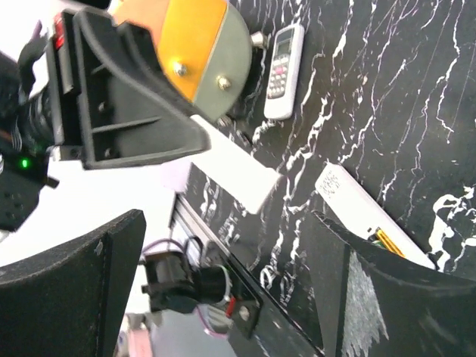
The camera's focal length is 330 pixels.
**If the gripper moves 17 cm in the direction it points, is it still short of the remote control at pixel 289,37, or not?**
yes

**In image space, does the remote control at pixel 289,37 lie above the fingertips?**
Yes.

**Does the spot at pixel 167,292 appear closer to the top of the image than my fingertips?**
No.

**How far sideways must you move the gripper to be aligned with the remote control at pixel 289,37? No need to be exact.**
Roughly 0.08 m to the right.

